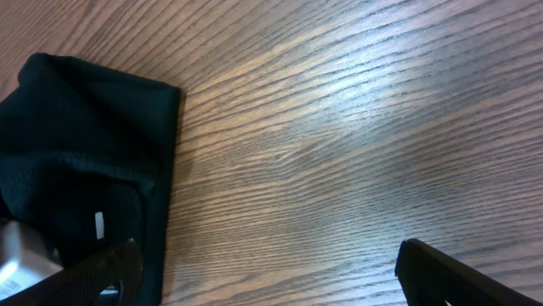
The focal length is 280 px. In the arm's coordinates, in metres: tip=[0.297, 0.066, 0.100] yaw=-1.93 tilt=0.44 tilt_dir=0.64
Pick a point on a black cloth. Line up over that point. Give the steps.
Black cloth: at (89, 115)
Where the gripper would land: (326, 173)
Gap right in the image: about -0.176 m
Gap up in the image: about 0.040 m
Image right, in the arm's axes = (cos(yaw), sin(yaw)) = (cos(-1.93), sin(-1.93)) = (-0.352, -0.936)
Image up, in the arm's axes = (-sin(yaw), cos(yaw)) = (0.936, -0.352)
Move = gap right * image right + gap up * image up = -0.176 * (-0.352, -0.936) + 0.040 * (0.936, -0.352) = (0.099, 0.151) m
New position = tip + move = (0.297, 0.066) + (0.099, 0.151) = (0.396, 0.217) m
Distance to move = sqrt(0.099^2 + 0.151^2) = 0.181 m
Lined up before moving (within 0.02 m)? 0.181 >= 0.02, so no
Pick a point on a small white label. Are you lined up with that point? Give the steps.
Small white label: at (100, 219)
Where the gripper would land: (326, 173)
Gap right in the image: about -0.189 m
Gap up in the image: about -0.053 m
Image right, in the arm's axes = (cos(yaw), sin(yaw)) = (cos(-1.93), sin(-1.93)) = (-0.352, -0.936)
Image up, in the arm's axes = (-sin(yaw), cos(yaw)) = (0.936, -0.352)
Move = gap right * image right + gap up * image up = -0.189 * (-0.352, -0.936) + (-0.053) * (0.936, -0.352) = (0.017, 0.196) m
New position = tip + move = (0.297, 0.066) + (0.017, 0.196) = (0.314, 0.262) m
Distance to move = sqrt(0.017^2 + 0.196^2) = 0.197 m
Lined up (within 0.02 m)? 0.197 >= 0.02, so no
